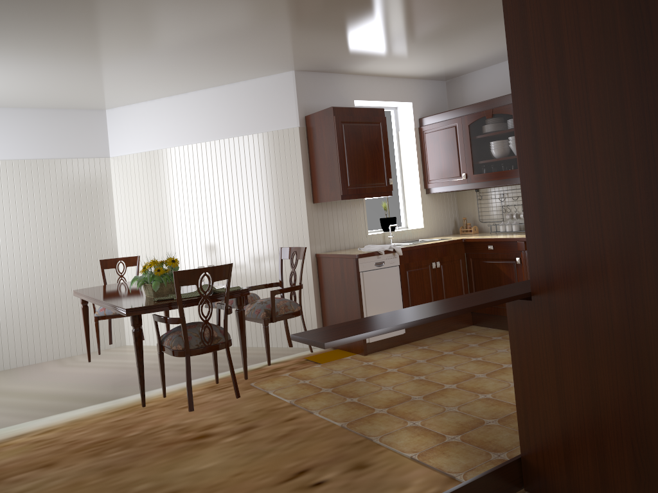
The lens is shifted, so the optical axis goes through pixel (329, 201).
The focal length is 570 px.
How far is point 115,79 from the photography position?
4.76 meters

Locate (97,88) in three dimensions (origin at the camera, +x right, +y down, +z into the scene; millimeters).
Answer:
(-2043, -993, 5022)

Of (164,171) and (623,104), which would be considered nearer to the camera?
(623,104)

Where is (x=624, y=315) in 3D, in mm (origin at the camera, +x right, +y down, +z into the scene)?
(970, 376, 1867)

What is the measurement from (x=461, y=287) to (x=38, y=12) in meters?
3.93

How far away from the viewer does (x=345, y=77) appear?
533 cm

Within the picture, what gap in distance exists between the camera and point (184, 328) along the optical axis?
3029 mm

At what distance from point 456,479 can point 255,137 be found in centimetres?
350

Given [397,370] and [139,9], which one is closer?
[139,9]

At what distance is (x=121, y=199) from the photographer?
230 inches

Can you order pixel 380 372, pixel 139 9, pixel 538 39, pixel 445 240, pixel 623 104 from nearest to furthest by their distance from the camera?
pixel 623 104, pixel 538 39, pixel 139 9, pixel 380 372, pixel 445 240

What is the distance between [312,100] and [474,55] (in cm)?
150

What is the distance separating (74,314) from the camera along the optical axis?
5.61m

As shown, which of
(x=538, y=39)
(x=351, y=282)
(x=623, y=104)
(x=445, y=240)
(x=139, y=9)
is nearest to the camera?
(x=623, y=104)

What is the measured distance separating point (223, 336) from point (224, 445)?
1.85ft

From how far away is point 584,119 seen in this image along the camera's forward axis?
1.94 meters

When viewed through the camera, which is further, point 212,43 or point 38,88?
point 38,88

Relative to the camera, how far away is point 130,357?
208 inches

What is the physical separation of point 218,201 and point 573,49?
3.92 metres

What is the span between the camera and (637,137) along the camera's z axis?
70.6 inches

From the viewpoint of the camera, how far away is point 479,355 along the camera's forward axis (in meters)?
4.22

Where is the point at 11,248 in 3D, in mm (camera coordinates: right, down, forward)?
(-2988, 448, 5342)

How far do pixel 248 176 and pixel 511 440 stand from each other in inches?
129
